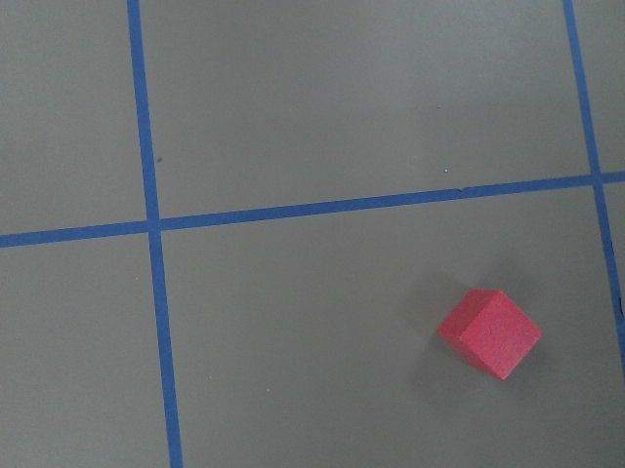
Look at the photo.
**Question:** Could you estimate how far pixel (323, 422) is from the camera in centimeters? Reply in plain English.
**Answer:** Pixel (323, 422) sits about 38.1 centimetres away.

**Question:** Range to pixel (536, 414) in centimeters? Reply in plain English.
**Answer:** Maybe 40.1 centimetres.

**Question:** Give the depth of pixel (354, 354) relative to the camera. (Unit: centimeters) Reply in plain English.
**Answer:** The camera is 38.8 centimetres from pixel (354, 354).

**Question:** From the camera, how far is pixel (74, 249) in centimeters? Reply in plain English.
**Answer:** About 37.0 centimetres from the camera.

